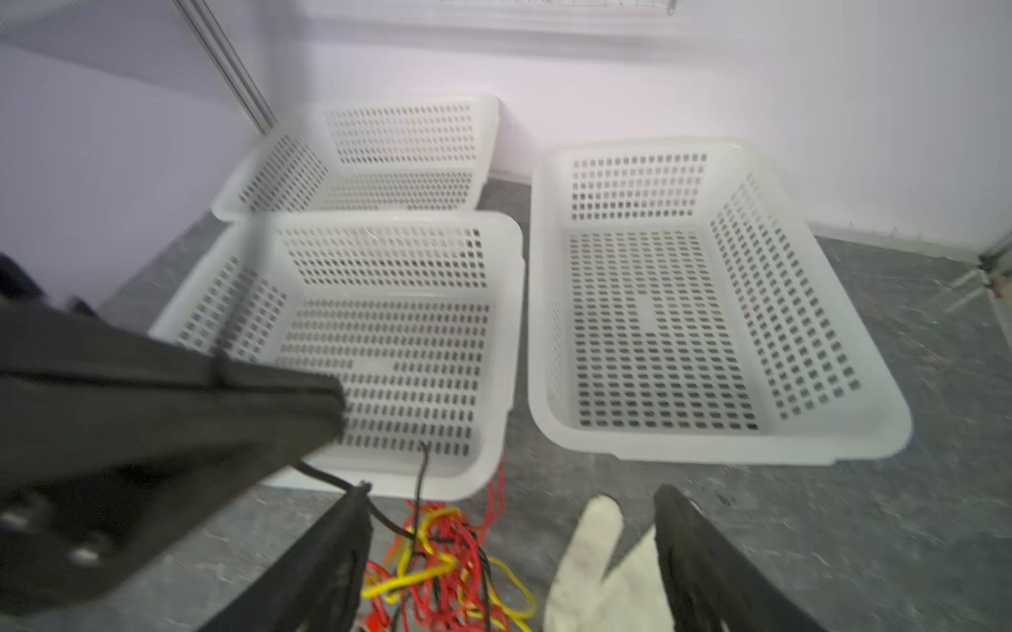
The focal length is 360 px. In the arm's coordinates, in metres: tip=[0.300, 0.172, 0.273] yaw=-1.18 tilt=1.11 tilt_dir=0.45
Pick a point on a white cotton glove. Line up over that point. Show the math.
White cotton glove: pixel (623, 602)
Where the gripper would land: (542, 562)
Gap right in the image: about 0.062 m
Gap up in the image: about -0.026 m
Image right, in the arm's axes = (cos(yaw), sin(yaw)) = (cos(-1.18), sin(-1.18)) = (0.381, -0.925)
Image up, in the arm's axes = (-sin(yaw), cos(yaw)) = (0.925, 0.381)
Move = gap right * image right + gap up * image up = 0.062 * (0.381, -0.925) + (-0.026) * (0.925, 0.381) = (0.000, -0.067) m
Target = tip + move = (0.300, 0.172) + (0.000, -0.067) = (0.300, 0.105) m
Length of the move = sqrt(0.000^2 + (-0.067)^2) = 0.067 m
Already lined up (within 0.02 m)? 0.067 >= 0.02, so no
